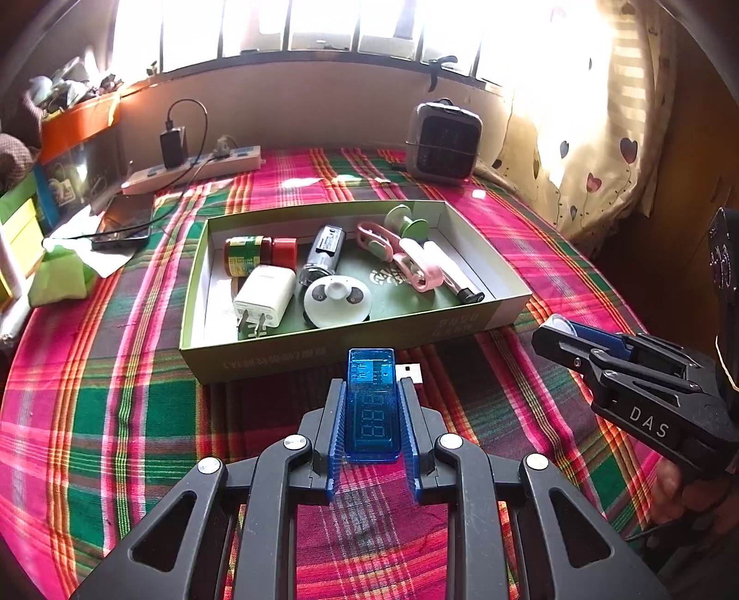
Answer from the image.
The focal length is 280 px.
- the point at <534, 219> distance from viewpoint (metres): 0.401
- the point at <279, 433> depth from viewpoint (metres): 0.139
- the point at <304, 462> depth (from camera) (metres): 0.073
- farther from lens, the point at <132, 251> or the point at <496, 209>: point at <496, 209>
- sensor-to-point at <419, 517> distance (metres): 0.116
